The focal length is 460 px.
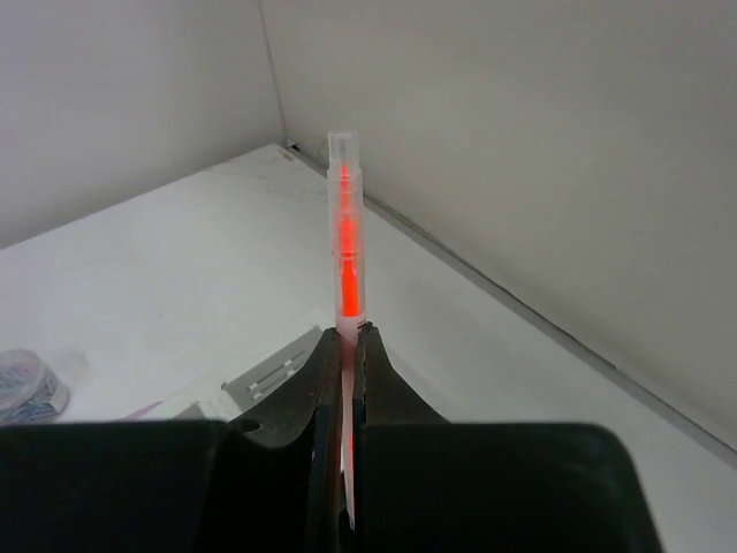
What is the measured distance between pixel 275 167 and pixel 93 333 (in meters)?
0.357

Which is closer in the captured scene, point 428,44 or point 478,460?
point 478,460

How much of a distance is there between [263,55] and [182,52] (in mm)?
128

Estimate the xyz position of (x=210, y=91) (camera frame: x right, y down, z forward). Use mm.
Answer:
(-246, -288, 693)

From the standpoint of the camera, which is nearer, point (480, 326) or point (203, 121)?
point (480, 326)

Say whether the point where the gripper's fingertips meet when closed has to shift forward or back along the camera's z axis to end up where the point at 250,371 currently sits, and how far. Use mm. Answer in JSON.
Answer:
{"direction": "forward", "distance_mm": 146}

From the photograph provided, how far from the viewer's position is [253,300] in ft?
1.687

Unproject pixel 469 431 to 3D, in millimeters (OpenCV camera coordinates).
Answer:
(7, 11, 33)

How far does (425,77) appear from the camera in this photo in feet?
1.566

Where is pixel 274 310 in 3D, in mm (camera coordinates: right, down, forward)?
(-106, 34, 504)

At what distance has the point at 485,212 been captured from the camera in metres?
0.502

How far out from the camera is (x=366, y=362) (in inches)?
4.31

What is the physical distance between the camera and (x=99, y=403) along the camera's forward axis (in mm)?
425

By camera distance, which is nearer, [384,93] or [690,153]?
[690,153]

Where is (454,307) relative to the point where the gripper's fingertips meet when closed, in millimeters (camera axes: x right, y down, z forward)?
(97, 11, 352)

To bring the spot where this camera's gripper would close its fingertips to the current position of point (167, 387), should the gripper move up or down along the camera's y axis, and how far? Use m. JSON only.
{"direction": "down", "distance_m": 0.085}

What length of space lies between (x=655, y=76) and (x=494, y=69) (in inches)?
5.46

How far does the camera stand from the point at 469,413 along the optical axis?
16.22 inches

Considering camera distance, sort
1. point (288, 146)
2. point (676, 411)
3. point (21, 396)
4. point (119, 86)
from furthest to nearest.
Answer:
1. point (288, 146)
2. point (119, 86)
3. point (676, 411)
4. point (21, 396)

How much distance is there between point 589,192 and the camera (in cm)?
38.8

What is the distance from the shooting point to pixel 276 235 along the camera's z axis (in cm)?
59.4

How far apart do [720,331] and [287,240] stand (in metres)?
0.457

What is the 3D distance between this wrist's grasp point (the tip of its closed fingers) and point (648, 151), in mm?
302

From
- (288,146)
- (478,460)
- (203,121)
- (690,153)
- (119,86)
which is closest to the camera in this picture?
(478,460)

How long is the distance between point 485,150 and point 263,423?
1.432 ft

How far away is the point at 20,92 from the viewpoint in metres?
0.547

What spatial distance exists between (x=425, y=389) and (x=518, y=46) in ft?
1.022
